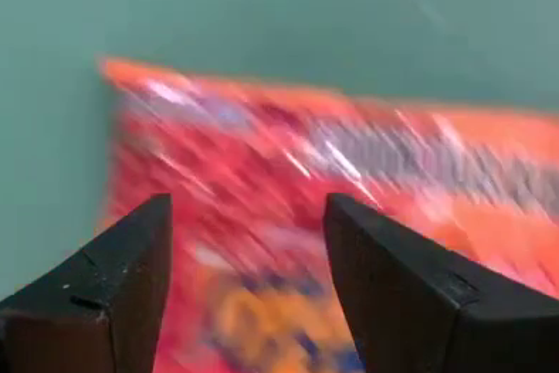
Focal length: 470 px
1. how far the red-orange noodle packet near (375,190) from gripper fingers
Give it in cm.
3.0
